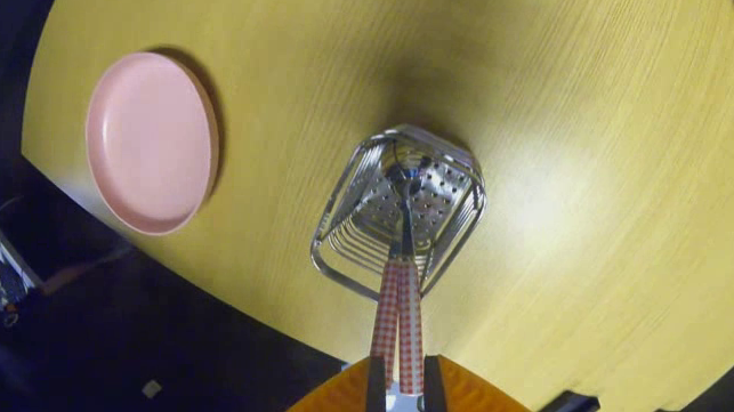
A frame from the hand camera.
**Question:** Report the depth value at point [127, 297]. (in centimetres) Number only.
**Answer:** 39.2

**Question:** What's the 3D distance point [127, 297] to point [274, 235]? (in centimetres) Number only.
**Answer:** 24.7

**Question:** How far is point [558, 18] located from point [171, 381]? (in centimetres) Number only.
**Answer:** 53.4

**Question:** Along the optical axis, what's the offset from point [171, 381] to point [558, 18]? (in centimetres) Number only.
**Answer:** -11.6

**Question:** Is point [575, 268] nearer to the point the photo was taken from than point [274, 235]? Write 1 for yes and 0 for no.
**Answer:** 1

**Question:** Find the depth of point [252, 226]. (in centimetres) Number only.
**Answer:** 34.6

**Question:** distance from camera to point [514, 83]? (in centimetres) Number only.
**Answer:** 24.1

